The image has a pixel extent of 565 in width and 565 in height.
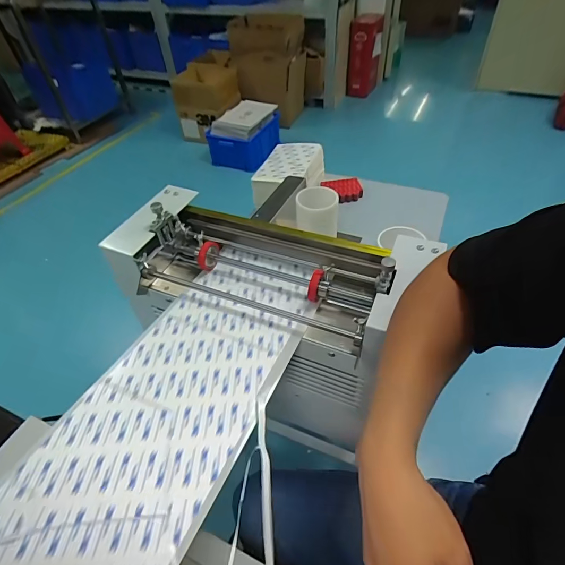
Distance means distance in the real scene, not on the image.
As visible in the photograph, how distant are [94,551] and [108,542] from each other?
0.039 ft

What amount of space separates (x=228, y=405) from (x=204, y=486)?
90mm

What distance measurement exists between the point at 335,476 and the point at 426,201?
83.5 centimetres

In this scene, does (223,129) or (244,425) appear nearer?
(244,425)

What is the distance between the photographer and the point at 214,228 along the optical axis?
0.647 meters

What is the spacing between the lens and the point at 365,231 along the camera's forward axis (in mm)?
1167

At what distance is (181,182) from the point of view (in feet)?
7.539

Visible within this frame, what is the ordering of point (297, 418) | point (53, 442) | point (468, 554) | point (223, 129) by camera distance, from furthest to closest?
point (223, 129), point (297, 418), point (53, 442), point (468, 554)

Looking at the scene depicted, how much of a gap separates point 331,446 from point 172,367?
69.5 centimetres

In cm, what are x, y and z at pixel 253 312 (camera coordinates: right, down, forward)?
(-4.4, 4.5, 54.9)

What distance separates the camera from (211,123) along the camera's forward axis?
2118mm

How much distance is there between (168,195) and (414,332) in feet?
1.613

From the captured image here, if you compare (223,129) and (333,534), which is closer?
(333,534)

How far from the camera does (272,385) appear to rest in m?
0.459

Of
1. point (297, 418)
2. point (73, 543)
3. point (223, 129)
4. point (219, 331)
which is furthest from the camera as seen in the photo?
point (223, 129)

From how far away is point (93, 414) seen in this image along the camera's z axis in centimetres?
42.5

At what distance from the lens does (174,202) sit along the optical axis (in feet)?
2.151

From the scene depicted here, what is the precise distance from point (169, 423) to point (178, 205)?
1.268ft

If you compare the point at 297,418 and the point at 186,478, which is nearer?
the point at 186,478

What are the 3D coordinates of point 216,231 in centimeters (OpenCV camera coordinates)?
(-11.5, -9.0, 64.5)

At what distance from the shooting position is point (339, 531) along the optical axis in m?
0.527

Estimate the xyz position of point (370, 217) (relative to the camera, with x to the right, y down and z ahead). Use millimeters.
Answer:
(274, -200, 1141)

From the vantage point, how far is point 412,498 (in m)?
0.269
